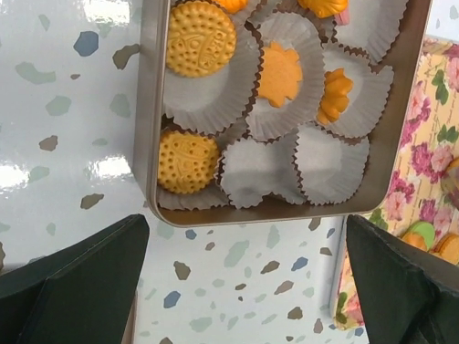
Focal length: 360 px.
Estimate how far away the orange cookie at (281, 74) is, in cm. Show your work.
Real size ~ 4.1 cm
Opposite edges: (277, 107), (285, 49)
Apparent size = sqrt((285 - 277)**2 + (107 - 49)**2) = 59 px
Distance from the camera = focal length * real size / apparent size = 360 * 4.1 / 59 = 25.0 cm
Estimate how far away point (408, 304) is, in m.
0.09
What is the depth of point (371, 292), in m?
0.11
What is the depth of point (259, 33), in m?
0.23
